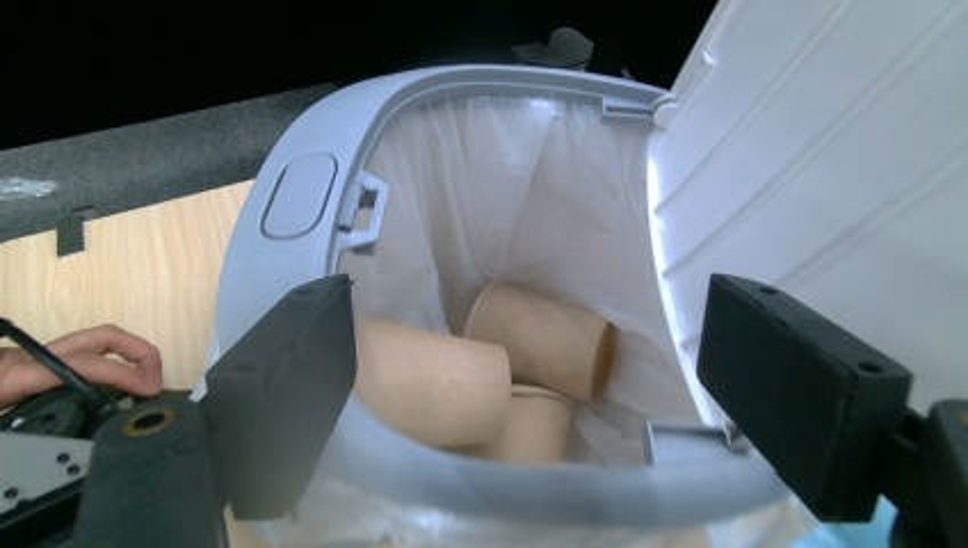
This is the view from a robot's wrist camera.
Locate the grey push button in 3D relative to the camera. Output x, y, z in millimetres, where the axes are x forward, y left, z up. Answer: [172, 63, 27]
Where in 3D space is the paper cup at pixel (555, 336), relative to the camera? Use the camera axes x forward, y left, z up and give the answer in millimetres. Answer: [301, -44, -38]
